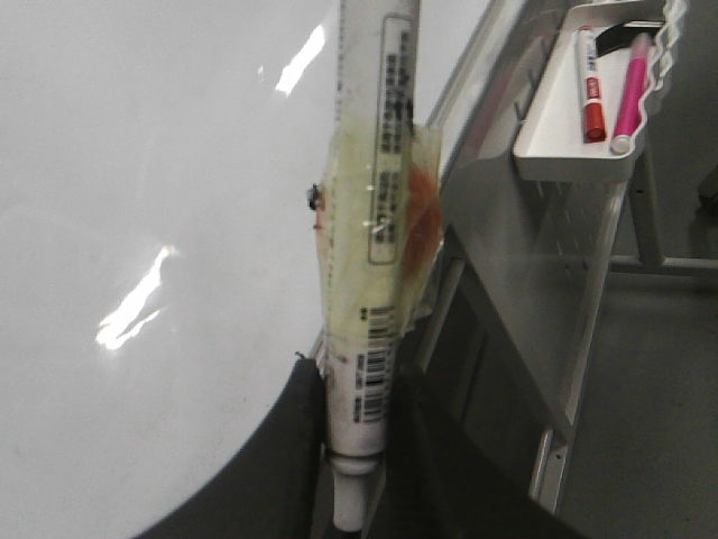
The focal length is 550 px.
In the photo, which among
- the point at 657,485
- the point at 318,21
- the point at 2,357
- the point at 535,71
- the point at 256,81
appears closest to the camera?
the point at 2,357

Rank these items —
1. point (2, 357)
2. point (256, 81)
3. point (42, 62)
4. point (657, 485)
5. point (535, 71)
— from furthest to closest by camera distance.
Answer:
point (657, 485), point (535, 71), point (256, 81), point (42, 62), point (2, 357)

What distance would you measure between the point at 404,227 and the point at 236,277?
112 mm

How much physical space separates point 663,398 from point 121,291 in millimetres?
958

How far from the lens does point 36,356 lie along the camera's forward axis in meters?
0.169

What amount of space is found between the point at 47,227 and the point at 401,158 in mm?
135

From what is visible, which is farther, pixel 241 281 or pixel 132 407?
pixel 241 281

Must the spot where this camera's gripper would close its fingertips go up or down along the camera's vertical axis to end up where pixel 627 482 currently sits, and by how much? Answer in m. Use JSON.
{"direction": "down", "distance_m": 0.331}

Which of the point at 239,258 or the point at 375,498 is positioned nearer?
the point at 375,498

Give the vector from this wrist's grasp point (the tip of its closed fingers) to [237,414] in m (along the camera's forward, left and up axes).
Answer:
(0.073, 0.041, -0.024)

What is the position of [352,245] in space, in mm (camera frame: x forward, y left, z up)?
(103, 1, 0)

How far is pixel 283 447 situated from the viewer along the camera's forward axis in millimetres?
80

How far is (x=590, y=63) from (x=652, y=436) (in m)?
0.667

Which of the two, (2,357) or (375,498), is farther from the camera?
(2,357)

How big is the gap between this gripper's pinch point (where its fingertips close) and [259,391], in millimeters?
88

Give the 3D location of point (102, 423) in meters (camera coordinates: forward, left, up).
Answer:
(0.171, 0.079, -0.054)

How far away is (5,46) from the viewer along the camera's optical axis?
0.189 m

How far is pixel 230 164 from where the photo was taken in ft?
0.701

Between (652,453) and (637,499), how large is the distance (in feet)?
0.245

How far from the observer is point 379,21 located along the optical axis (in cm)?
9.5

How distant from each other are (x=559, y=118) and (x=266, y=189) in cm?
32.2

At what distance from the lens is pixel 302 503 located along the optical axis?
0.219 feet

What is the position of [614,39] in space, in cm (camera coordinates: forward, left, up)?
(49.7, -22.6, 18.4)

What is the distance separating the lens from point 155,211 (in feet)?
0.643

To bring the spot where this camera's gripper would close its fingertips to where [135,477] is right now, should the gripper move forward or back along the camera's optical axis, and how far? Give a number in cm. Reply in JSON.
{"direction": "forward", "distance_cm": 5.5}

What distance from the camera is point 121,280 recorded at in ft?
0.608

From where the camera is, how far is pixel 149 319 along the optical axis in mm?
186
